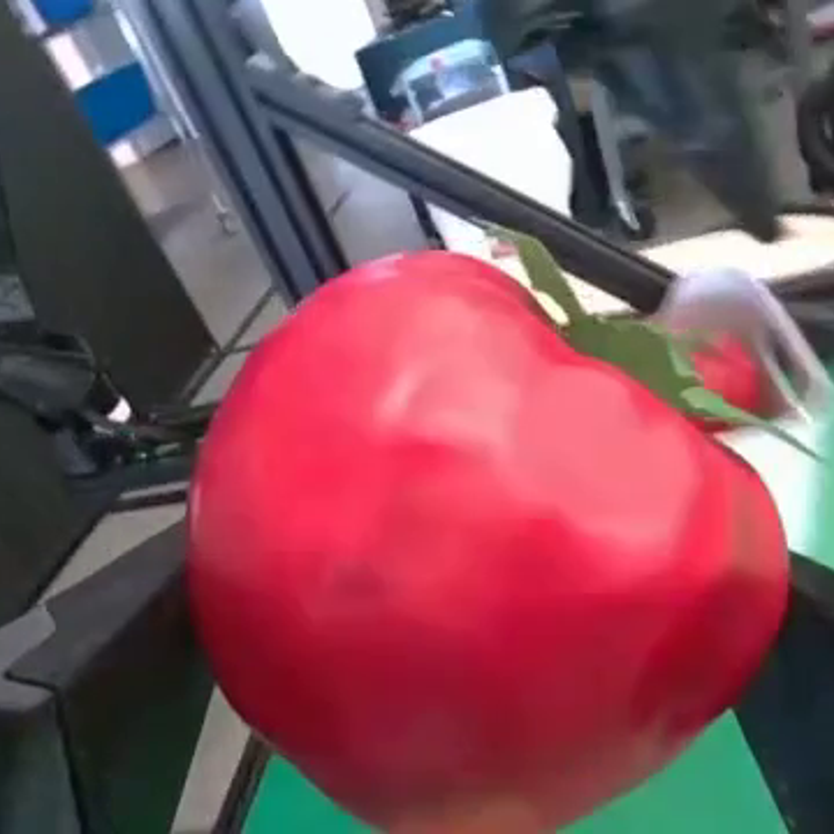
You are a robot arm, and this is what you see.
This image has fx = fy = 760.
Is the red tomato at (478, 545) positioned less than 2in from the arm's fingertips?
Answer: Yes
